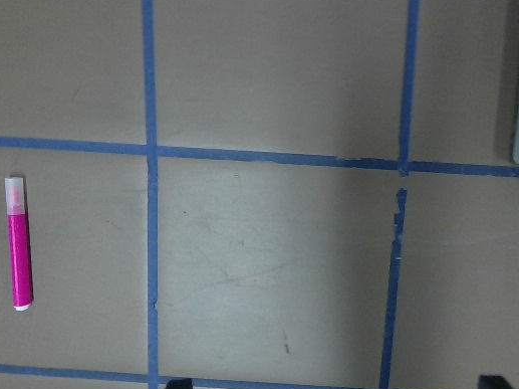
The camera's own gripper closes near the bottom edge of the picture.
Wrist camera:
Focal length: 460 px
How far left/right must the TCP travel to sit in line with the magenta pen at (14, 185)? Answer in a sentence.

Taken left-right from the claw, the magenta pen is located 10.8 inches to the left.

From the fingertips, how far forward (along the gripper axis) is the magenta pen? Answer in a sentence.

To be level with the magenta pen, the gripper must still advance 10.9 inches.

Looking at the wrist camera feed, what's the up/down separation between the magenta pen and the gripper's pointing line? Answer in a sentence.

According to the wrist camera, the magenta pen sits relative to the claw's center line at 2.4 inches up.

